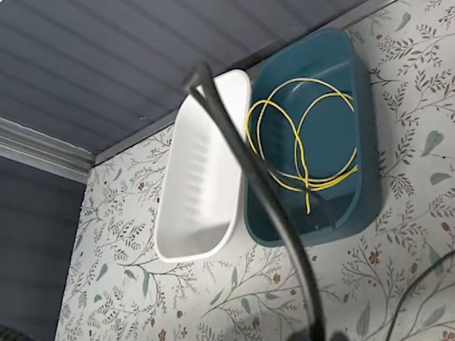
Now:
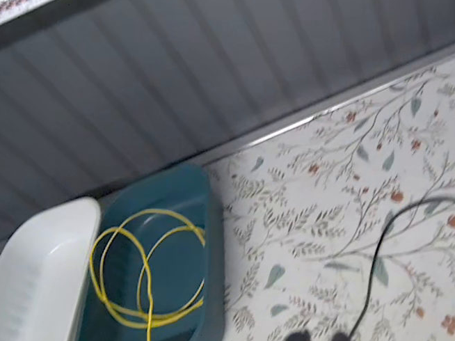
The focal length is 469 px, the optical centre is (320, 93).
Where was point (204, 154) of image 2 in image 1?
[344, 15]
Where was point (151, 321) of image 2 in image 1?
[309, 186]
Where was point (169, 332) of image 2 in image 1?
[328, 196]
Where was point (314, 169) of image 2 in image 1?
out of view
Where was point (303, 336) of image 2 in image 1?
on the gripper
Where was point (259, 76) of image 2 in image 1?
out of view
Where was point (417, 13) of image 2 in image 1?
out of view
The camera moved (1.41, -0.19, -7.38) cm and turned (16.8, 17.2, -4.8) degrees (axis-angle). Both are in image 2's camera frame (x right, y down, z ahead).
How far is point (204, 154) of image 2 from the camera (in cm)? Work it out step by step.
In image 1: (344, 15)
Lens distortion: small, but non-square pixels can throw off triangulation
Depth by eye ≈ 75.9 cm
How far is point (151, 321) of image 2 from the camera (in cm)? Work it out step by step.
In image 1: (309, 186)
Lens distortion: small, but non-square pixels can throw off triangulation
Depth by eye ≈ 57.4 cm
